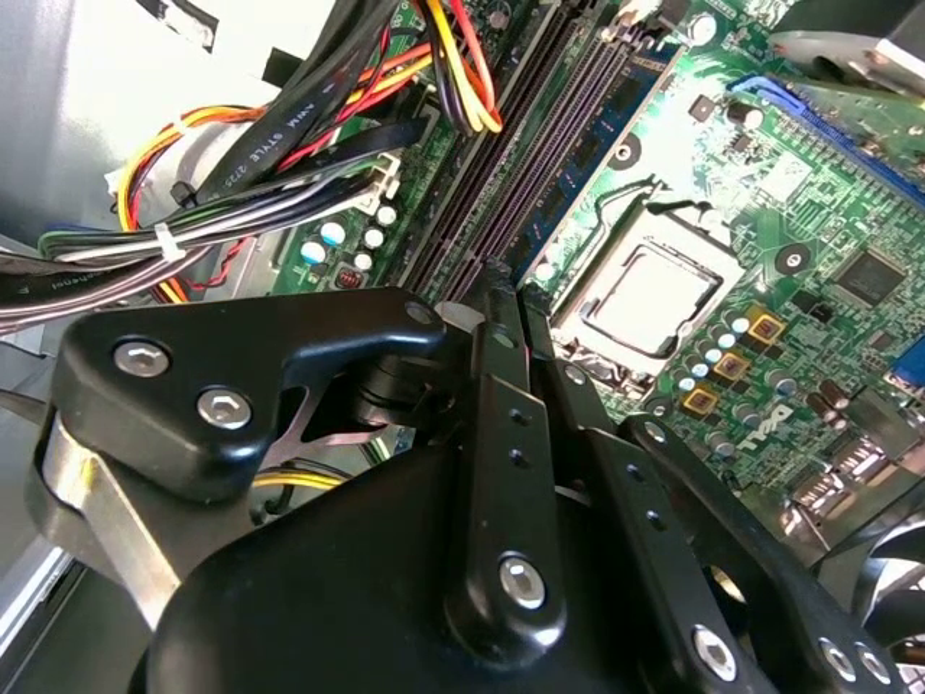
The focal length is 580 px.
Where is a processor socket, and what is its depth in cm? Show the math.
Pixel: (659, 273)
Edge pixels: (600, 354), (697, 227)
Size in the image = sqrt((697 - 600)**2 + (354 - 227)**2) = 160 px
True size ~ 5.5 cm
Distance = focal length * true size / size in the image = 580 * 5.5 / 160 = 19.9 cm
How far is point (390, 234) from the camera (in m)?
0.183
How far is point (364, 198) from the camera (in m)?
0.155
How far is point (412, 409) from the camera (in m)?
0.111
